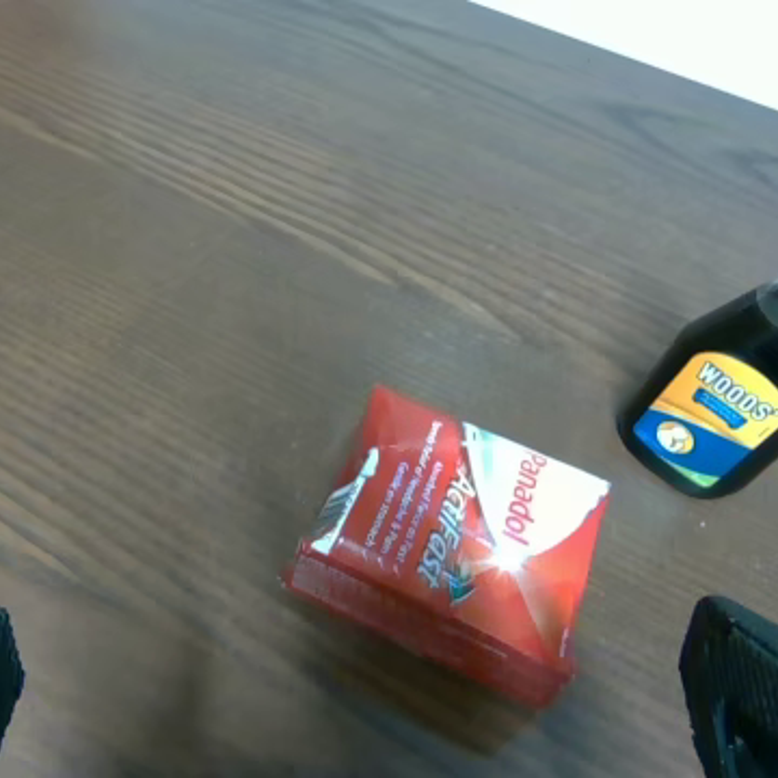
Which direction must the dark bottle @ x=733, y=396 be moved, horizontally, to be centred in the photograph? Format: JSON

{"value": "left"}

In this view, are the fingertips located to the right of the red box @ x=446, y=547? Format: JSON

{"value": false}

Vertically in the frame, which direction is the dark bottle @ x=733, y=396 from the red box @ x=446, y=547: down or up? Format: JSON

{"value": "up"}

